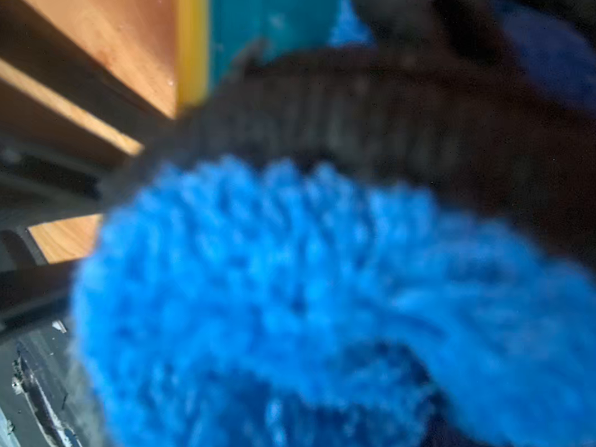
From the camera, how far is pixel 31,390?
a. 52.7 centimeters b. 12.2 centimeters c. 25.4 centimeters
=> c.
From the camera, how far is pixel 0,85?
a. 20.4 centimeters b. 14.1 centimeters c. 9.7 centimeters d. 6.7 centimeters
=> d.
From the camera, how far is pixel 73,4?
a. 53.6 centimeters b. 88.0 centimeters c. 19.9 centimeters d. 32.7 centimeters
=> c.
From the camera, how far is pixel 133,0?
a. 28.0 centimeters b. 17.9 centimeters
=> b.
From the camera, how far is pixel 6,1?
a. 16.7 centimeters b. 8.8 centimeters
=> b.
